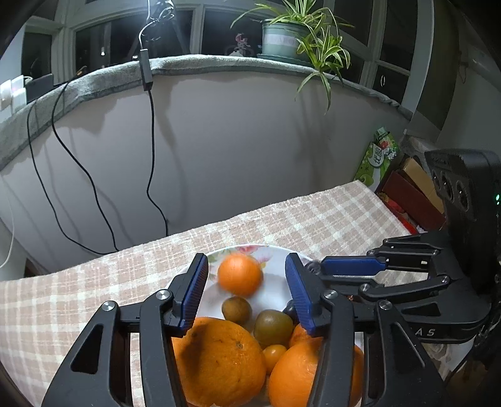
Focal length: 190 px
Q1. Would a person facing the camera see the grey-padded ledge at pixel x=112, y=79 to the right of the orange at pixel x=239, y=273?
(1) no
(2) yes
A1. (2)

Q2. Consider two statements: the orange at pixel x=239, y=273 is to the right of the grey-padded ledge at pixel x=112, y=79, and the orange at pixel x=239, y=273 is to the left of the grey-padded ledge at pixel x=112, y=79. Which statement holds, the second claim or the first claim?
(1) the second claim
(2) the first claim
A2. (2)

